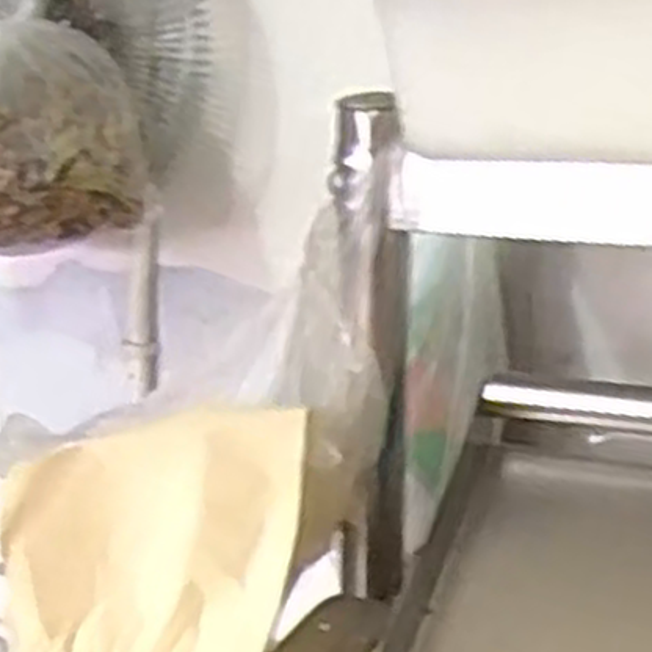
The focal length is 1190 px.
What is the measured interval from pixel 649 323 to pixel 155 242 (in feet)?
1.344

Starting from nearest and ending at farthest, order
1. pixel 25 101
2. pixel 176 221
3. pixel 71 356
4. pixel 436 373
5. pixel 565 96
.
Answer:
pixel 565 96
pixel 436 373
pixel 25 101
pixel 176 221
pixel 71 356

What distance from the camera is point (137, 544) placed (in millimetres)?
553

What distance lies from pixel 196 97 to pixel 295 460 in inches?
18.02

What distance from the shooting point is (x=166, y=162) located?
0.949 metres

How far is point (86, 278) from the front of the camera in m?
1.088

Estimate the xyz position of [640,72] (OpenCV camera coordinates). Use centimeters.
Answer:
(13.1, -10.6, 52.2)

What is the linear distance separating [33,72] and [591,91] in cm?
48.5

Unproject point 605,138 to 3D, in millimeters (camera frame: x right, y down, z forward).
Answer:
(121, -81, 538)

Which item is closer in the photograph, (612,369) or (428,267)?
(428,267)

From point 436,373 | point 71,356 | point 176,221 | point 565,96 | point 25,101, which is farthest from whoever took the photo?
point 71,356

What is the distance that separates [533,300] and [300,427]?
0.314 m

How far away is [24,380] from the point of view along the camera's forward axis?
3.899ft

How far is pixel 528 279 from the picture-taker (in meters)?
0.834

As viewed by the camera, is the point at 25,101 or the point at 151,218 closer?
the point at 25,101

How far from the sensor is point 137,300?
1.044 m

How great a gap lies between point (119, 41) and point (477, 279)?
1.185ft

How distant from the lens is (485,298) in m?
0.795

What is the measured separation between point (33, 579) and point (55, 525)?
0.089 feet

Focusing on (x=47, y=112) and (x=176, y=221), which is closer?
(x=47, y=112)

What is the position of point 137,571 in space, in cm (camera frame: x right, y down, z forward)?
(-8.8, 11.5, 54.6)

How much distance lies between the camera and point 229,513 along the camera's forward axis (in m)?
0.555

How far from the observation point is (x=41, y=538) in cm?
55.0
